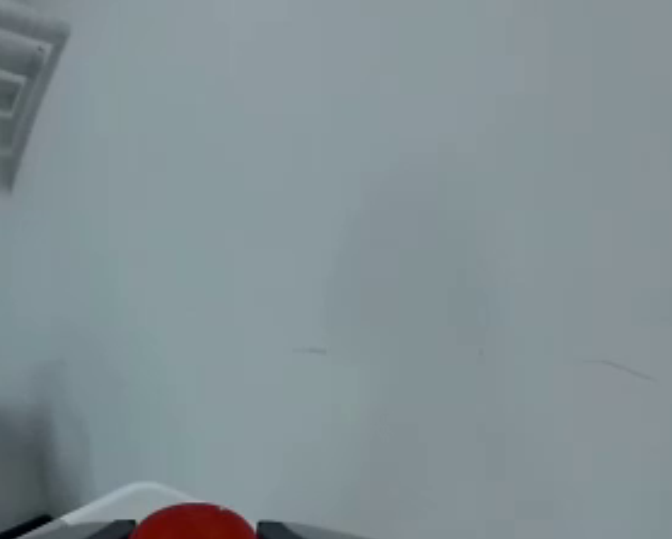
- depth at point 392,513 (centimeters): 54.9
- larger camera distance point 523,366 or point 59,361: point 59,361
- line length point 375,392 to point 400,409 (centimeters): 4.5
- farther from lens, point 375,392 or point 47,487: point 47,487
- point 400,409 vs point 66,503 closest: point 400,409
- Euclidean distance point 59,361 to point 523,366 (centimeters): 124.3
